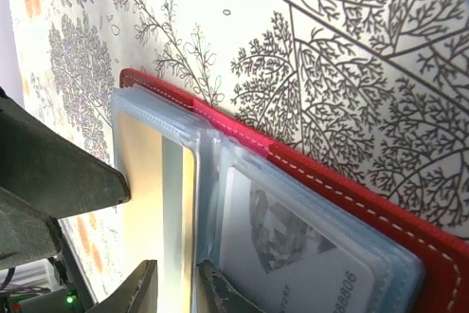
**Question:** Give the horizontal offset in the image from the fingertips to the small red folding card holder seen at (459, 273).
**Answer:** right 5.0 cm

